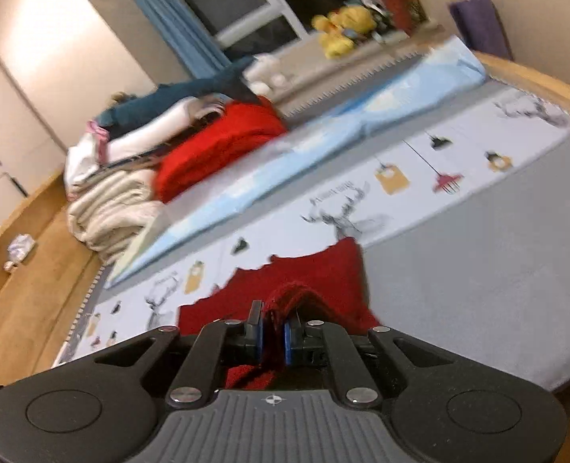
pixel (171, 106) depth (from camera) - 44.6 in
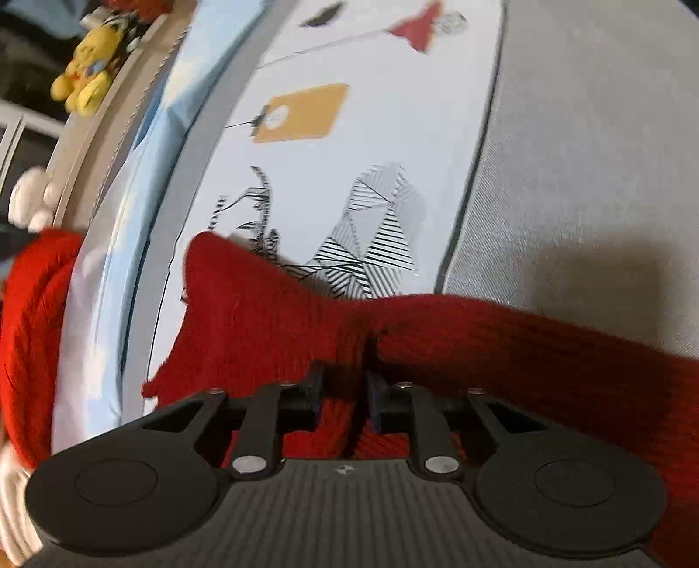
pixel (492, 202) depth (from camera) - 6.1 in
